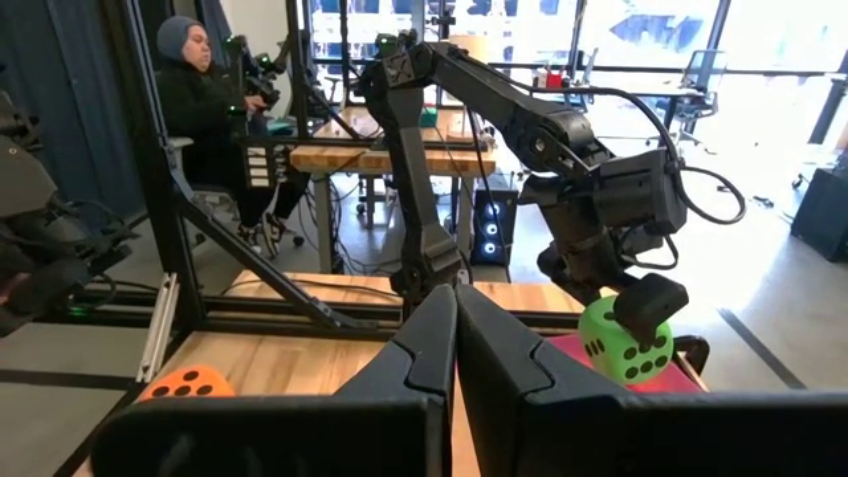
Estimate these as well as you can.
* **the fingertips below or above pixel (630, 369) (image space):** Above.
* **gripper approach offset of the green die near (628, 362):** 27.1 cm.
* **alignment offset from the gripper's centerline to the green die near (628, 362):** Right by 20.3 cm, down by 22.1 cm.
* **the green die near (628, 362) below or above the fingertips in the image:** Below.
